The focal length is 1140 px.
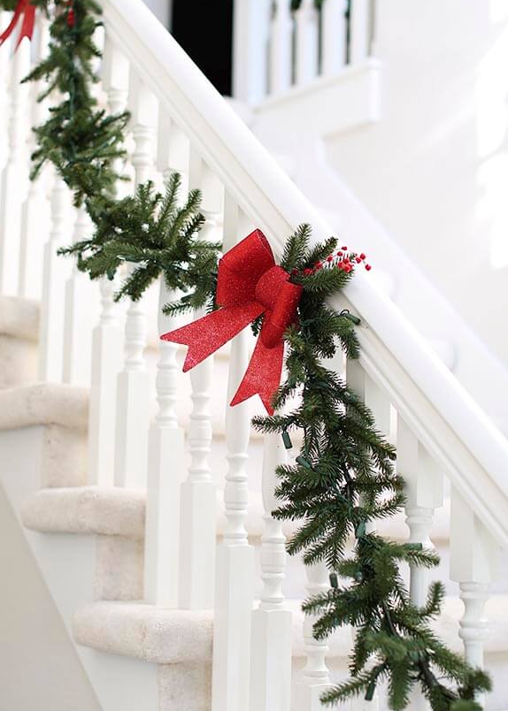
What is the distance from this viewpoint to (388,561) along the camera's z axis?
1.44 m

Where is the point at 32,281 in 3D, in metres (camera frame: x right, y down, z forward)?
(-0.46, -0.15, 2.35)

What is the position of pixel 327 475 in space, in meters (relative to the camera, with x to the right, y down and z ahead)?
(0.10, 0.16, 1.51)

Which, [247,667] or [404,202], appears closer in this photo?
[247,667]

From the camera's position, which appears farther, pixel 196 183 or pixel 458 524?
pixel 196 183

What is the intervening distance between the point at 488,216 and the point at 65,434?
1342 mm

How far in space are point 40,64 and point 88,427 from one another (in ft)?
2.38

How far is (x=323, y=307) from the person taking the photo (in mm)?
1574

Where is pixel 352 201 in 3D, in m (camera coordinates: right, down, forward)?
(0.29, -0.45, 3.33)

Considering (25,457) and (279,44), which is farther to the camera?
(279,44)

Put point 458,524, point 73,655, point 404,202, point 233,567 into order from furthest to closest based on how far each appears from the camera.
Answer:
point 404,202, point 73,655, point 233,567, point 458,524

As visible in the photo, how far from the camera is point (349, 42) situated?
3746 millimetres

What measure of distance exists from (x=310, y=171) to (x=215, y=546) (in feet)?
6.24

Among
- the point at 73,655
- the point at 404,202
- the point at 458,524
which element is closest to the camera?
the point at 458,524

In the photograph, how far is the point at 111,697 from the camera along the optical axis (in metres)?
1.90

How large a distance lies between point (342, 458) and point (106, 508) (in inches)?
22.1

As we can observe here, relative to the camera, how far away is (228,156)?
70.1 inches

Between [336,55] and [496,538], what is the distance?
242 cm

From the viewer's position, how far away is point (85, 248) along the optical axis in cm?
192

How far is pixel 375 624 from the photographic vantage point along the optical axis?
4.72 feet

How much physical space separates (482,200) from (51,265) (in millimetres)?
1236

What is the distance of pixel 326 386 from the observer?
1552 millimetres

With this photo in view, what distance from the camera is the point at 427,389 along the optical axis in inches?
56.5
